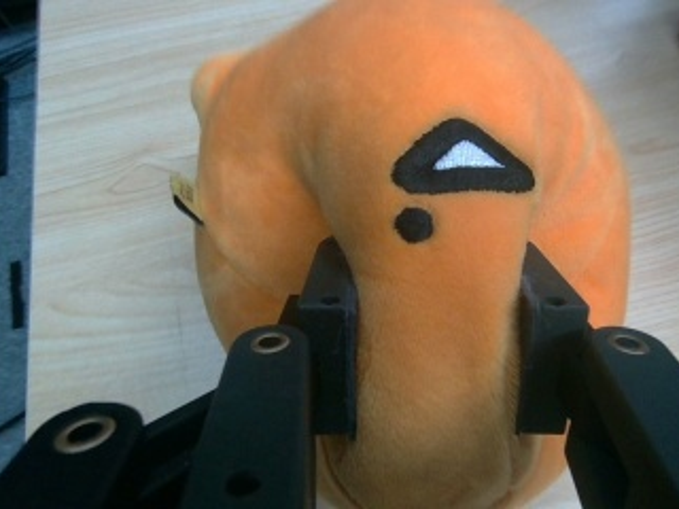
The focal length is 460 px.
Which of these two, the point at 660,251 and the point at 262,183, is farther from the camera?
the point at 660,251

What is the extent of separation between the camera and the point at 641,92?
228 millimetres

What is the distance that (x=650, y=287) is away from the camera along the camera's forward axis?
17.6 centimetres

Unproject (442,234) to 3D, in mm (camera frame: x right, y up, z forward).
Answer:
(18, 3, 78)

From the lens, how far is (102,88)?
256 millimetres

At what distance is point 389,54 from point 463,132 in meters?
0.023

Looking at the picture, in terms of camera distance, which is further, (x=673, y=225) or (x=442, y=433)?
(x=673, y=225)

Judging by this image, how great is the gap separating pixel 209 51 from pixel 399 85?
21.6 cm

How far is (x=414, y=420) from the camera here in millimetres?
78

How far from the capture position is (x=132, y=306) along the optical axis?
0.627 feet

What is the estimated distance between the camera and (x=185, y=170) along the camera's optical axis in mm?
224

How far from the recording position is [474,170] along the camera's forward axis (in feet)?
0.256

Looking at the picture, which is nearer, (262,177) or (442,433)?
(442,433)

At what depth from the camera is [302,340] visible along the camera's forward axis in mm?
73

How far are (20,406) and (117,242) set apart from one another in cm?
80.8

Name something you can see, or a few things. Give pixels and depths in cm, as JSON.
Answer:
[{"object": "orange plush toy", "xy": [419, 213], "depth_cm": 7.8}]

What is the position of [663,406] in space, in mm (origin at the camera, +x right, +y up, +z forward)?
(41, -19, 55)

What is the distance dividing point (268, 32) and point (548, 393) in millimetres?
257
